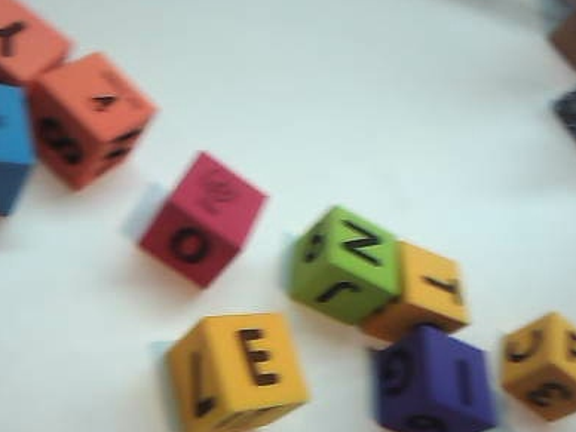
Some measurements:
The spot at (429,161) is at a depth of 63.5 cm.
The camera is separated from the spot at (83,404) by 32.9 cm.
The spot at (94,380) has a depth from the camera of 33.9 cm.
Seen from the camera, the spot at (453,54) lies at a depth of 78.7 cm.
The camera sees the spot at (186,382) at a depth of 34.9 cm.
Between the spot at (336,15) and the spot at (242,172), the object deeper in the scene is the spot at (336,15).
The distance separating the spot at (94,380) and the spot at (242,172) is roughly 20.0 cm.
